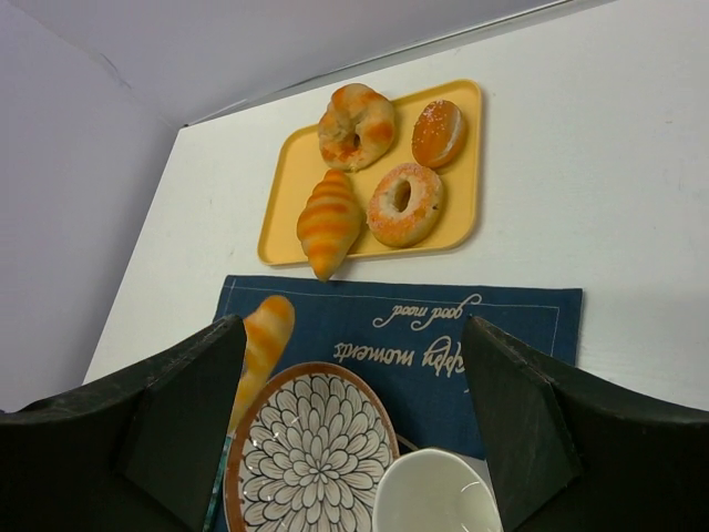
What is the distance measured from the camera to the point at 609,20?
45.2cm

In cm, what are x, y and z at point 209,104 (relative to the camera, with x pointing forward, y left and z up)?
(84.8, 27.4, 31.1)

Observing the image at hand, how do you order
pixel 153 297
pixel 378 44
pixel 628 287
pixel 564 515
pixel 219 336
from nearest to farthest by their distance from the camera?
pixel 564 515 < pixel 219 336 < pixel 628 287 < pixel 378 44 < pixel 153 297

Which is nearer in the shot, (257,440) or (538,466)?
(538,466)

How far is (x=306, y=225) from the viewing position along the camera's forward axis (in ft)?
1.655

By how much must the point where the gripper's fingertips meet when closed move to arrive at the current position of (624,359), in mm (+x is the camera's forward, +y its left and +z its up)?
(182, -210, -52)

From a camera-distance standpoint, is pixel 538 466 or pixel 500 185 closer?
pixel 538 466

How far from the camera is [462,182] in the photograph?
0.472 meters

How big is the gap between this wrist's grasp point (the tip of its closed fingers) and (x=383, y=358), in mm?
305

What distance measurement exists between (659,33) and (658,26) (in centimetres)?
1.0

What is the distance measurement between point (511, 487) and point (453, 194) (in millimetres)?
400

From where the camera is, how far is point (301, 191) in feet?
2.001

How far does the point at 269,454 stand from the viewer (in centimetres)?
46.3

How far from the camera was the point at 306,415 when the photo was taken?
0.460 meters

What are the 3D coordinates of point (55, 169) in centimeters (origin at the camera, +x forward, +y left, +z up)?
(74.4, 50.8, 16.4)

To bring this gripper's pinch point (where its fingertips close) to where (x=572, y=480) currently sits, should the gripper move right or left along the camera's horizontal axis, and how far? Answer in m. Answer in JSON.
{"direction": "right", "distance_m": 0.036}

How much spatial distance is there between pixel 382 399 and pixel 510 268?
0.575 feet

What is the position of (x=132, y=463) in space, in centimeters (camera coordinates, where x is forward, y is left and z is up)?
(7.5, 3.8, -3.5)

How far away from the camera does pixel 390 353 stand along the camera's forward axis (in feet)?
1.448

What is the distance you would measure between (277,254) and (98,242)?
42.8 centimetres

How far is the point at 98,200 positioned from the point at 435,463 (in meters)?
0.779

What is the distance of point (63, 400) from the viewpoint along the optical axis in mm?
77

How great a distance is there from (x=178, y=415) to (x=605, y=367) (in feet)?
1.117

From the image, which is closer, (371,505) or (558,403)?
(558,403)

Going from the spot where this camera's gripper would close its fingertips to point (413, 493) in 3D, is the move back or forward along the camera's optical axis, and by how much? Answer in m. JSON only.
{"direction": "forward", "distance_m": 0.142}

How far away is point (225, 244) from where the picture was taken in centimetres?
66.7

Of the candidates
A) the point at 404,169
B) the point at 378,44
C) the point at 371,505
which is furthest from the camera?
the point at 378,44
